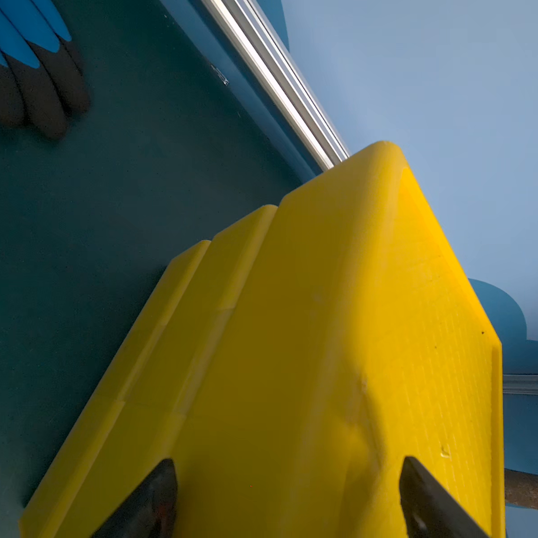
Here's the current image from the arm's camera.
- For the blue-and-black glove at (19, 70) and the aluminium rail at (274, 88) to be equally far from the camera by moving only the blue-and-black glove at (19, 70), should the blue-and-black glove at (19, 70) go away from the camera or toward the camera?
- away from the camera
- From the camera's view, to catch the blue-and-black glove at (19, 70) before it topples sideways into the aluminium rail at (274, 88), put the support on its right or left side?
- right
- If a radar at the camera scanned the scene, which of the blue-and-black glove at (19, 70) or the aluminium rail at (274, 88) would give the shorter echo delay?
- the blue-and-black glove
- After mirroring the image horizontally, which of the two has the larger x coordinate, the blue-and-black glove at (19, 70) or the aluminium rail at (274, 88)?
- the blue-and-black glove
